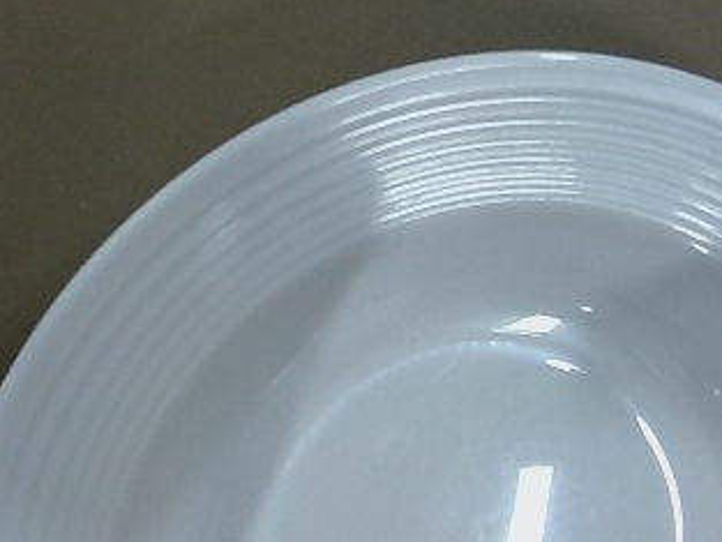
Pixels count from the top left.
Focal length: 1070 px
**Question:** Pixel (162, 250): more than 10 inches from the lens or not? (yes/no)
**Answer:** no

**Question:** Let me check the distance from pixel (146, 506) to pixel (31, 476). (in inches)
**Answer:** They're about 0.9 inches apart.

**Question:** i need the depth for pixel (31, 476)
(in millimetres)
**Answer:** Roughly 190 millimetres from the viewpoint.

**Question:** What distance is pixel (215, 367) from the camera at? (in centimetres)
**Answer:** Approximately 20.3 centimetres.

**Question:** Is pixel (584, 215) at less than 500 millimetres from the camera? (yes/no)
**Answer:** yes

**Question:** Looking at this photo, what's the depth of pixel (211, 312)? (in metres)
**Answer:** Roughly 0.198 metres from the viewpoint.

